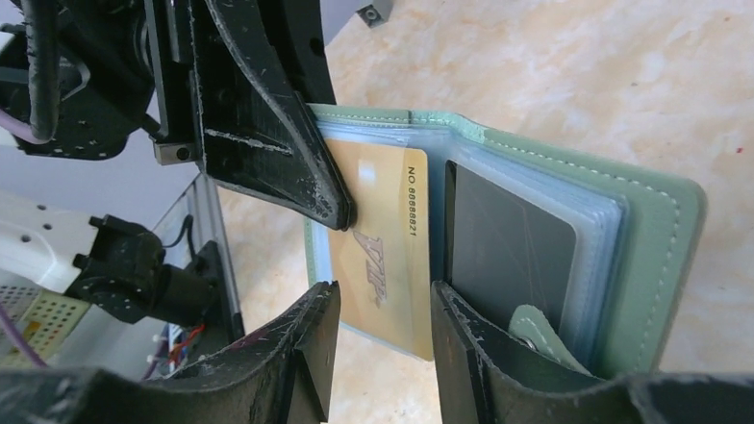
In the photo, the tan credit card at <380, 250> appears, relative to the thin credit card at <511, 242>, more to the left.
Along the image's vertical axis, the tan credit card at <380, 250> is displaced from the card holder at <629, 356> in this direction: up.
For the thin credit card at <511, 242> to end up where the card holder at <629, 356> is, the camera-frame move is 2.4cm to the right, 2.7cm down and 1.4cm back.
